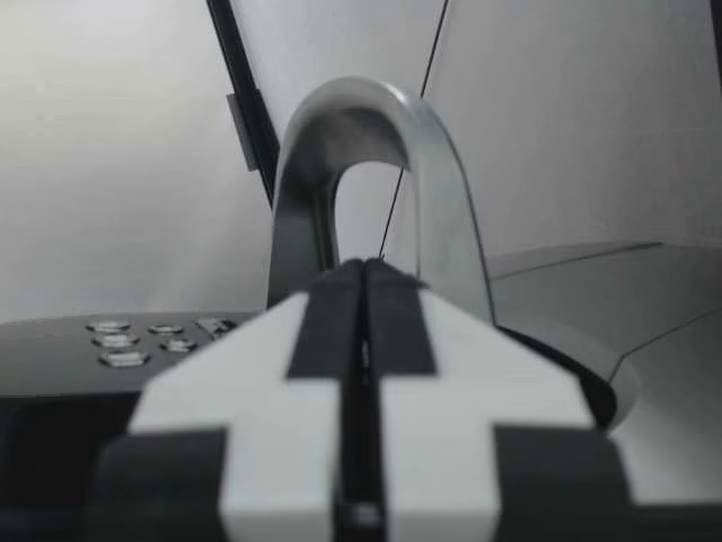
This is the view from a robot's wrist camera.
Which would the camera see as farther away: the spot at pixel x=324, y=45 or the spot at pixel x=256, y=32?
the spot at pixel x=256, y=32
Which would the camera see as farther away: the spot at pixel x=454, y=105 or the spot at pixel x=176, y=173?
the spot at pixel x=176, y=173
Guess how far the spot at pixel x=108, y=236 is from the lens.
31.5 inches
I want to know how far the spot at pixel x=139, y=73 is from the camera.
29.7 inches
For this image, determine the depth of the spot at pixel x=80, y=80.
29.6 inches
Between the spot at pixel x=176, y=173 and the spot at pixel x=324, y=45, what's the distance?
11.4 inches
